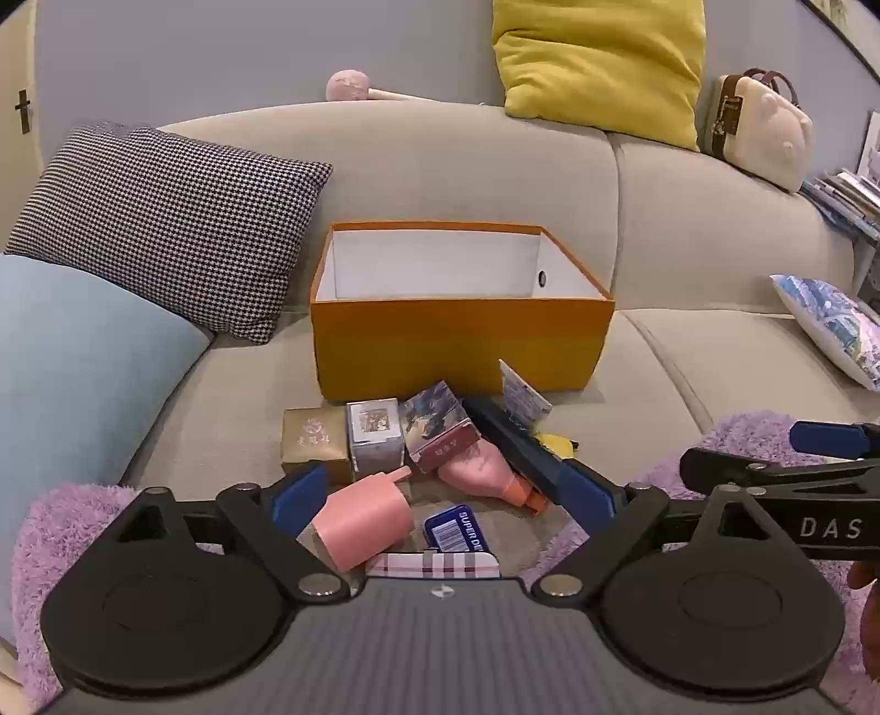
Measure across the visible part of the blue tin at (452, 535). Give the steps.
True span ≈ 4.4 cm
Edges: (428, 544), (479, 526)
Span in pixels = √((479 - 428)² + (544 - 526)²) = 54 px
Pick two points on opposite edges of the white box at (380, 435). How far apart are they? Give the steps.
True span ≈ 4.5 cm
Edges: (348, 440), (402, 433)
Span in pixels = √((402 - 348)² + (440 - 433)²) = 54 px
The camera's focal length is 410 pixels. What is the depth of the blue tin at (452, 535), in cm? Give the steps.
Depth = focal length × true span / span in pixels = 410 × 4.4 / 54 = 33.4 cm
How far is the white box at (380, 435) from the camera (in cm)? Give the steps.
Depth = focal length × true span / span in pixels = 410 × 4.5 / 54 = 34.2 cm
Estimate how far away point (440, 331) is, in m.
0.365
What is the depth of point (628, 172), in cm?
56.3
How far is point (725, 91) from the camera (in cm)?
54.1
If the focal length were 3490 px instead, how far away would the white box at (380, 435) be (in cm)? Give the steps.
Depth = focal length × true span / span in pixels = 3490 × 4.5 / 54 = 290.8 cm
